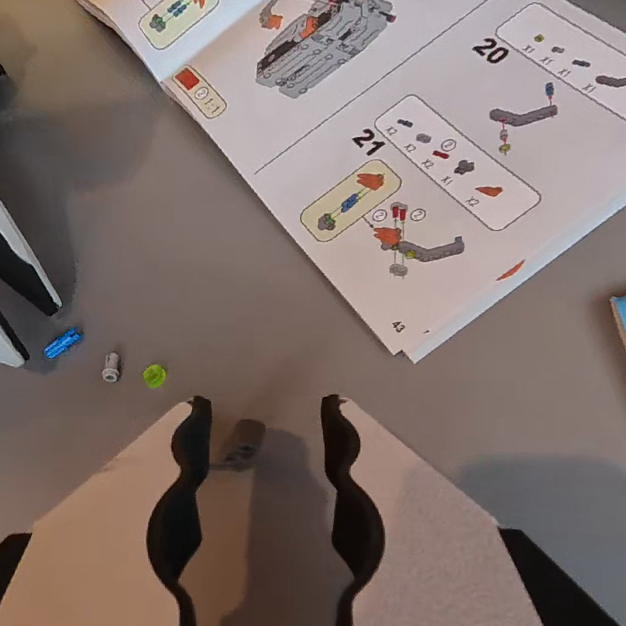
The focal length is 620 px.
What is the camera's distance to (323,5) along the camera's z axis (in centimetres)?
28.8

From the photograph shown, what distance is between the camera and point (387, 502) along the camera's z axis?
0.10 meters

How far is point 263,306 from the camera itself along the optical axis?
22.7cm

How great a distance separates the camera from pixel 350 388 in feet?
0.65

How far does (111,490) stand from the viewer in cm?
9.8

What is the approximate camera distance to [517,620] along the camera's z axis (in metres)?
0.07

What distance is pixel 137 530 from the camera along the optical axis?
88 millimetres

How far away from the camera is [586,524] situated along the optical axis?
0.16 meters

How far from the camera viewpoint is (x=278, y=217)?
0.24 m
